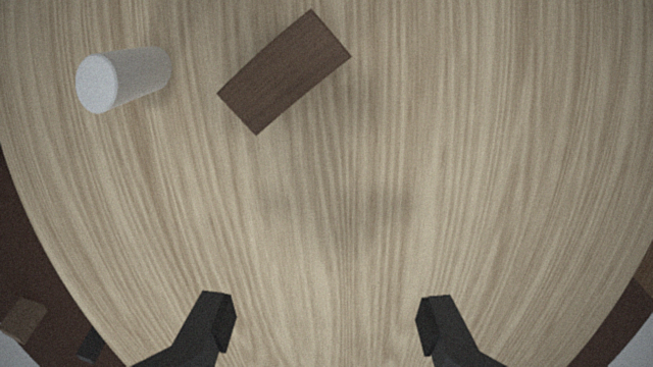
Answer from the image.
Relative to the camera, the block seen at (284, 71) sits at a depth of 16.0 cm.
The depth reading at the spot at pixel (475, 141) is 23.8 cm.
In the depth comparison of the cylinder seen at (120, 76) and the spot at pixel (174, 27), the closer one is the cylinder seen at (120, 76).
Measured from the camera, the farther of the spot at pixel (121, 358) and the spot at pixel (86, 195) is the spot at pixel (121, 358).
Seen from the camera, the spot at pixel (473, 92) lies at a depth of 21.9 cm.
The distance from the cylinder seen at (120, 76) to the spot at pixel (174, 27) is 7.7 cm.
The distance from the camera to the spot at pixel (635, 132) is 22.9 cm.
